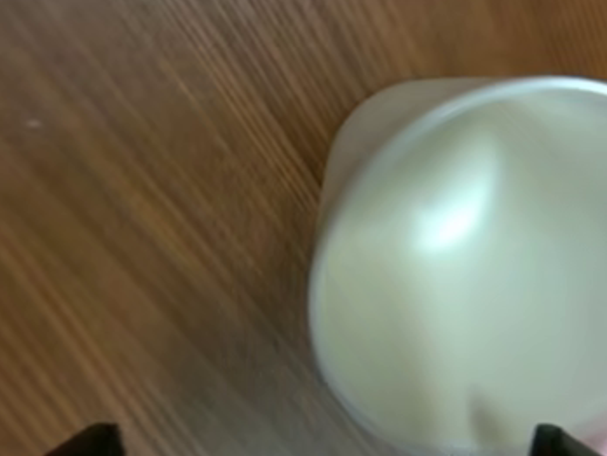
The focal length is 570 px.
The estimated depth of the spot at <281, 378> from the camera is 206 millimeters.
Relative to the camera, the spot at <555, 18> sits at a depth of 164 millimeters.
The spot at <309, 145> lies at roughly 176 millimeters from the camera.
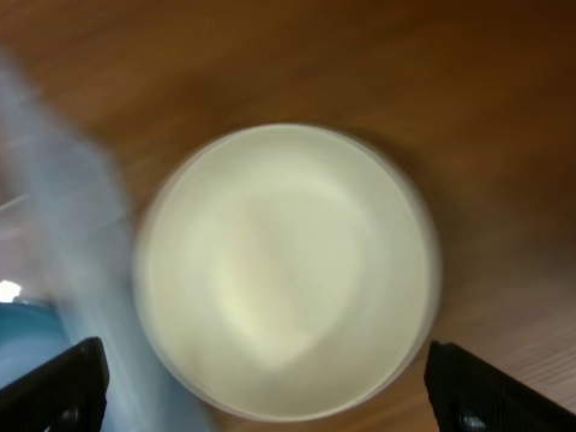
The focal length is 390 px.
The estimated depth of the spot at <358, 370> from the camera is 296 millimeters.
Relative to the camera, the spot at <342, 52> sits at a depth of 330 millimeters.
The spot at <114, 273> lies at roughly 325 millimeters from the camera.
